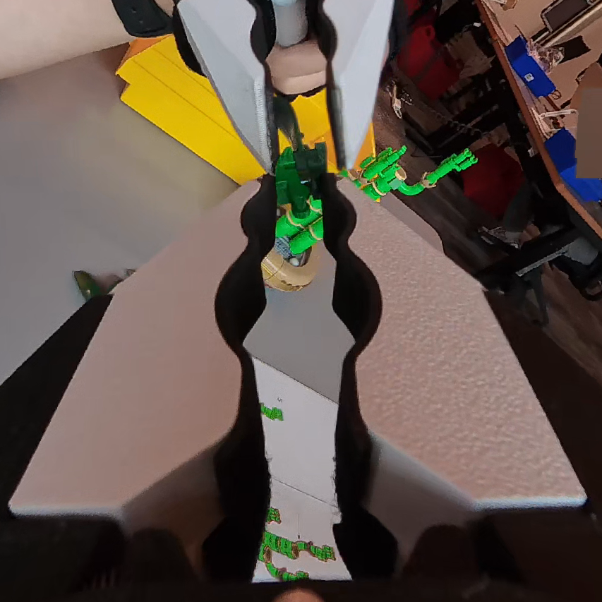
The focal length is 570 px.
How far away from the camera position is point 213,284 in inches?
3.86

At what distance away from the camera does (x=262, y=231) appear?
121 mm

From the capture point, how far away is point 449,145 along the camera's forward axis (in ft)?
11.181

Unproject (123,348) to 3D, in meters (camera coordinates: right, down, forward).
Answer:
(-0.026, 0.006, 0.086)

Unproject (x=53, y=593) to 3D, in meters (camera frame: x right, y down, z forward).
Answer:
(-0.024, 0.028, 0.061)

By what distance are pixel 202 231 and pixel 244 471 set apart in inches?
1.94

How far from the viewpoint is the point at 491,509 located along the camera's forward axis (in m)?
0.067

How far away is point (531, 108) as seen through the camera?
2519 millimetres

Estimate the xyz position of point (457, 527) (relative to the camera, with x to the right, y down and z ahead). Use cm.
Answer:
(1.7, 2.4, 6.5)

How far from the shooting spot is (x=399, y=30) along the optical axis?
194 mm

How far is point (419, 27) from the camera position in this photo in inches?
149.40

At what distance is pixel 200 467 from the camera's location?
0.235 feet

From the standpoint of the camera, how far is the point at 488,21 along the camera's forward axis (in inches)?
115.30
